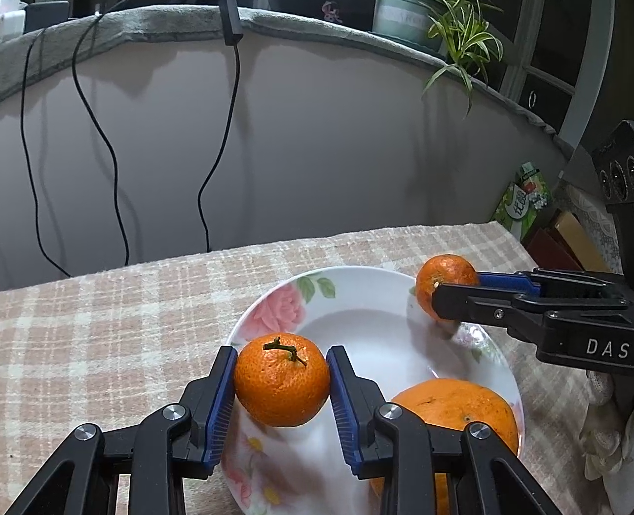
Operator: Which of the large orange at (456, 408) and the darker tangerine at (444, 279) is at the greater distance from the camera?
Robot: the darker tangerine
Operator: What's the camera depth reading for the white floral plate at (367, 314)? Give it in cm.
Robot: Somewhere near 19.0 cm.
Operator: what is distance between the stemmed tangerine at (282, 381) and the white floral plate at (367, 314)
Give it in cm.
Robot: The distance is about 10.6 cm.
